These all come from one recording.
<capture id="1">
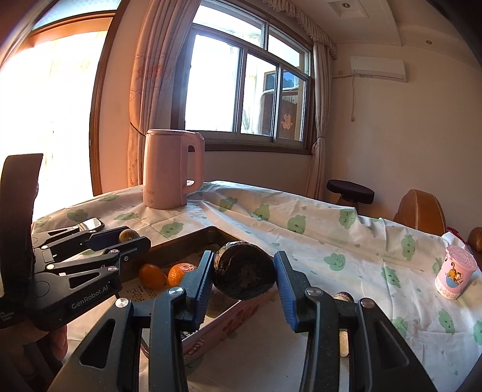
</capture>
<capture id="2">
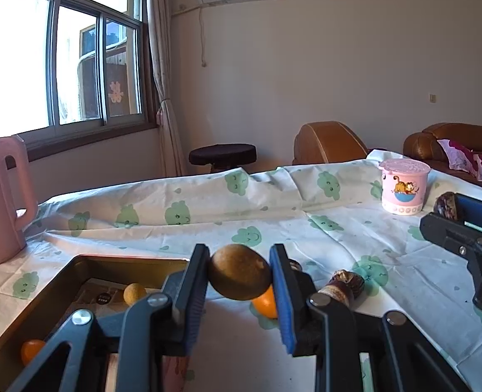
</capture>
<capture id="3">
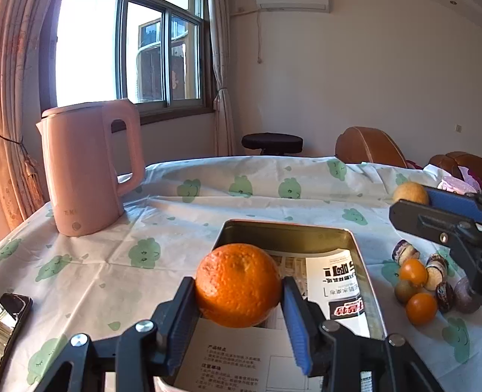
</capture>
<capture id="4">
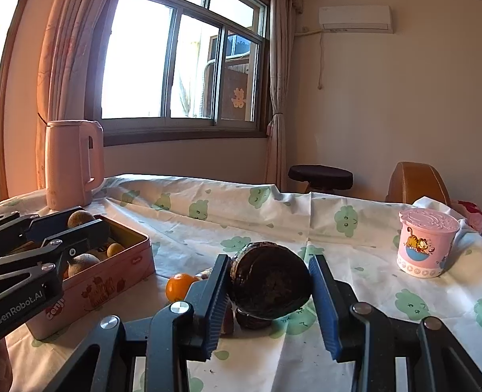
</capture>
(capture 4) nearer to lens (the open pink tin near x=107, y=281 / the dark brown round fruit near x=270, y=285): dark brown round fruit
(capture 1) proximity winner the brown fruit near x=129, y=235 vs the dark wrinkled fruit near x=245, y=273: dark wrinkled fruit
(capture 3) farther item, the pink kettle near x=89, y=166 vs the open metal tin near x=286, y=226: pink kettle
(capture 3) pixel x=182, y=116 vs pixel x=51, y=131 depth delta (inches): 60.1
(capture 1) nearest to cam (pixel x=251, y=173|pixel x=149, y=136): pixel x=149, y=136
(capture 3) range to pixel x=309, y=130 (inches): 93.4
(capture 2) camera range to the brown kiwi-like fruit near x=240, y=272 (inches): 4.0
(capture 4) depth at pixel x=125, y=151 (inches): 51.6
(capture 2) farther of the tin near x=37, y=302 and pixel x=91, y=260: pixel x=91, y=260
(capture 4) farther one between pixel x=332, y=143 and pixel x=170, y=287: pixel x=332, y=143
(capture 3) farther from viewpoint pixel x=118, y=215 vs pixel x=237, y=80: pixel x=237, y=80
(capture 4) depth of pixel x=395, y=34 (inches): 66.1
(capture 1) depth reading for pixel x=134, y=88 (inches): 29.3
